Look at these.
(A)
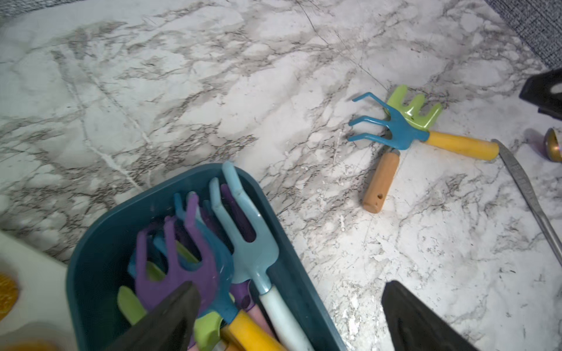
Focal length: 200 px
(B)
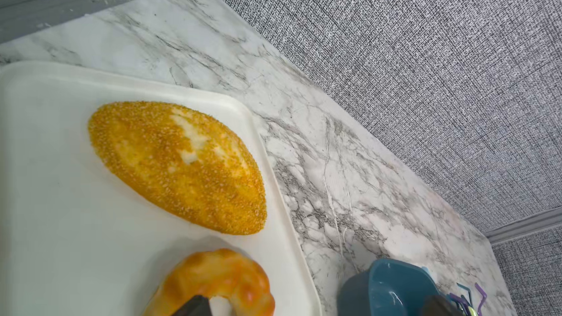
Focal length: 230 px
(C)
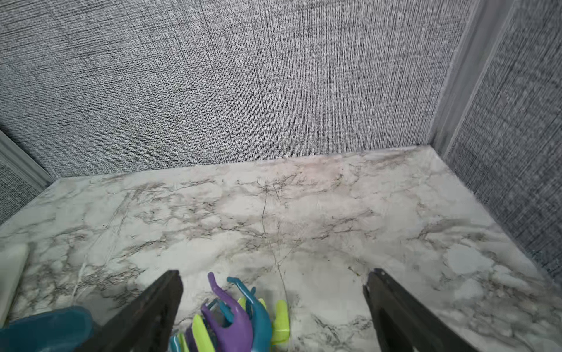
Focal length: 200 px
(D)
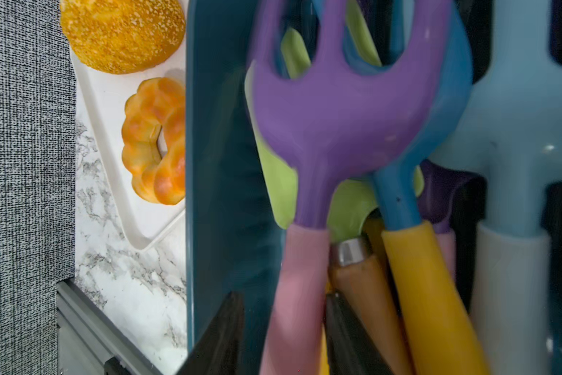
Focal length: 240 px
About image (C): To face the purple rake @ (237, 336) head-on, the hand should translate 46 millimeters left and 187 millimeters down.
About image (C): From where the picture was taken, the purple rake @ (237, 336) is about 239 millimeters away.
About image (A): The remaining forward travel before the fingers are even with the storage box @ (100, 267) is 55 millimeters.
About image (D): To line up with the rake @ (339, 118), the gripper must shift right.
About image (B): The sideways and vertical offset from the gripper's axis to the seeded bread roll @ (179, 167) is 112 millimeters left and 10 millimeters up.
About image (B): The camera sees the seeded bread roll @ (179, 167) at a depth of 188 millimeters.
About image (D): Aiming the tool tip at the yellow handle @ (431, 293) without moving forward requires 47 millimeters right and 19 millimeters up.
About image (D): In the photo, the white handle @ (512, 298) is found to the right of the gripper.
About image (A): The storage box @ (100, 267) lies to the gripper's left.
